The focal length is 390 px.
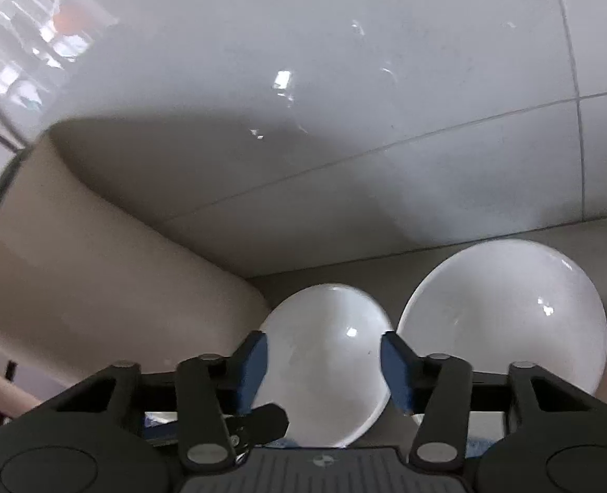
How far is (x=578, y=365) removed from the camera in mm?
167

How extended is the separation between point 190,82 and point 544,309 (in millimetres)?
231

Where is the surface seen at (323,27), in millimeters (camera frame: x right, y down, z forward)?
(7, -88, 138)

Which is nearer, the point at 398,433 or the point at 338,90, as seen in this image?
the point at 338,90

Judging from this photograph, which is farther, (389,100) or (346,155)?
(346,155)

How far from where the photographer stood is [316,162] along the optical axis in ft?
0.69

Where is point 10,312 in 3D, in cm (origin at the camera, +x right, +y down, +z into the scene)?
(-16.6, 3.6, 17.1)

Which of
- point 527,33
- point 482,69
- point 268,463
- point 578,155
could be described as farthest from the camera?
point 578,155

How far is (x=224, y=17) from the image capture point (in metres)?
0.14

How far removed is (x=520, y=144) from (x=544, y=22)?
7.1 cm

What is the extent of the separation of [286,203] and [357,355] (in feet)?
0.37

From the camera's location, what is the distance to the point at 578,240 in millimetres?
202

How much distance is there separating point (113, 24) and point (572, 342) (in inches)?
11.31

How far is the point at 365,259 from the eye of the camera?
298 millimetres

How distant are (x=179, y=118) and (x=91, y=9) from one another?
0.08m

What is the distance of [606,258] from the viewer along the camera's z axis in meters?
0.18

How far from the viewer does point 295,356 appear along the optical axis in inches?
10.88

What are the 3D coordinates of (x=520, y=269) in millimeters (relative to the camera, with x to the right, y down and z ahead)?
(123, 13, 196)

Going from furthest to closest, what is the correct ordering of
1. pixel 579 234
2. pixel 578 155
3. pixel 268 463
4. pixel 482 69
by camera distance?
pixel 579 234
pixel 578 155
pixel 482 69
pixel 268 463

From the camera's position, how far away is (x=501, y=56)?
13.0cm

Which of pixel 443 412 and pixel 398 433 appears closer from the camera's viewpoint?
pixel 443 412

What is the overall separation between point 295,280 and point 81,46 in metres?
0.25

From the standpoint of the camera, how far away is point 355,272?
300mm
